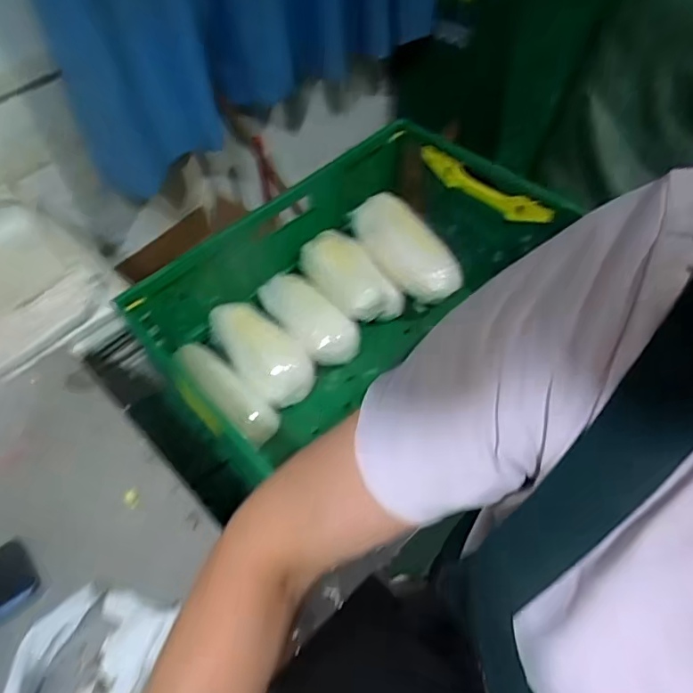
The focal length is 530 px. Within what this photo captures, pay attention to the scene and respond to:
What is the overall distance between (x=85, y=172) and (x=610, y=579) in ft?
3.65

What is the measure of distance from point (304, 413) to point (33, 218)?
520 mm

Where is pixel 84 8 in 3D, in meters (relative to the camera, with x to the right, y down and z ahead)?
(-0.393, -0.507, 0.799)

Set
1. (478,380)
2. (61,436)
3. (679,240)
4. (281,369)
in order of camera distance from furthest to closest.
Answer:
(281,369) > (61,436) > (478,380) > (679,240)

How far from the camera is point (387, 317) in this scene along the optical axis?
0.91 m

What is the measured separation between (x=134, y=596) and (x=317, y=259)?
54.0 cm

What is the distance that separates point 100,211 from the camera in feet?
3.64

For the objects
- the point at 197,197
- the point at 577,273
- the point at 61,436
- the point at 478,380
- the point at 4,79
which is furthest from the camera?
the point at 197,197

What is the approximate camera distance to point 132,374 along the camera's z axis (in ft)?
3.08

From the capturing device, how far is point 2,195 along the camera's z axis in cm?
91.9

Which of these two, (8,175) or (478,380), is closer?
(478,380)

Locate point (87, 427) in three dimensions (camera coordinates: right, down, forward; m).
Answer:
(-0.329, 0.102, 0.677)

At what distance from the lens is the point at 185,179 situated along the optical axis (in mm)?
1177

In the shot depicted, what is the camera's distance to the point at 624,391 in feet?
0.61

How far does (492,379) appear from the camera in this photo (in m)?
0.22

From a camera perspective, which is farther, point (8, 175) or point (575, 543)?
point (8, 175)

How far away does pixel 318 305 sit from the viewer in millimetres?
857

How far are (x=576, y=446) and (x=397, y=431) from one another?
0.08m

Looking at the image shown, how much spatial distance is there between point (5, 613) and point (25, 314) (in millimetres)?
394

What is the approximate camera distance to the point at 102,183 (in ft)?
3.51

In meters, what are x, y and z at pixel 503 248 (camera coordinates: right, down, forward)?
(0.276, -0.171, 0.936)

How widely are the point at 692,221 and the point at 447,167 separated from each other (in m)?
0.77

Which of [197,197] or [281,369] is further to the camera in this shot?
[197,197]
